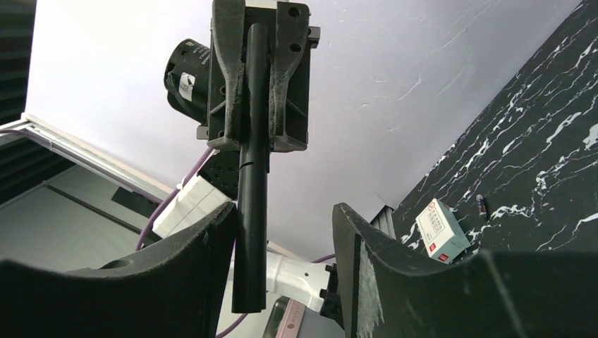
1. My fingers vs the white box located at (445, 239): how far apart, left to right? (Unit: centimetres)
Maybe 23.6 centimetres to the right.
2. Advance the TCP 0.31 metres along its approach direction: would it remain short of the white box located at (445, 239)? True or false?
false
